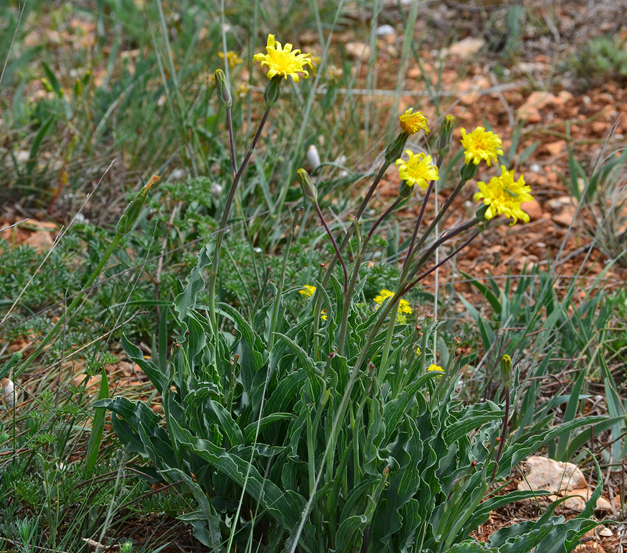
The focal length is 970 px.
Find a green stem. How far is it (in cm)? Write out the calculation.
Pixel: (225, 219)
Endpoints: (214, 332), (267, 105)
Size in the image = √((267 − 214)² + (332 − 105)²) = 233 px
Real size ≈ 17.2 cm
Distance from the camera = focal length × real size / size in the image = 970 × 17.2 / 233 = 71.6 cm
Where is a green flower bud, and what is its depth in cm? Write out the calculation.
Pixel: (135, 207)
Endpoints: (118, 234), (158, 171)
Size in the image = √((158 − 118)² + (234 − 171)²) = 75 px
Real size ≈ 5.4 cm
Distance from the camera = focal length × real size / size in the image = 970 × 5.4 / 75 = 69.8 cm
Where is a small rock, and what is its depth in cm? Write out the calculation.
Pixel: (551, 475)
Endpoints: (525, 472), (585, 479)
Size in the image = √((585 − 525)² + (479 − 472)²) = 60 px
Real size ≈ 5.3 cm
Distance from the camera = focal length × real size / size in the image = 970 × 5.3 / 60 = 85.7 cm
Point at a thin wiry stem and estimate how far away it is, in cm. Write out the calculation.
Pixel: (334, 246)
Endpoints: (316, 202), (347, 291)
Size in the image = √((347 − 316)² + (291 − 202)²) = 94 px
Real size ≈ 6.4 cm
Distance from the camera = focal length × real size / size in the image = 970 × 6.4 / 94 = 66.0 cm
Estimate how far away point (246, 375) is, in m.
0.763
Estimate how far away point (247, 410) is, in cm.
75.2
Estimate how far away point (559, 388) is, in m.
0.981
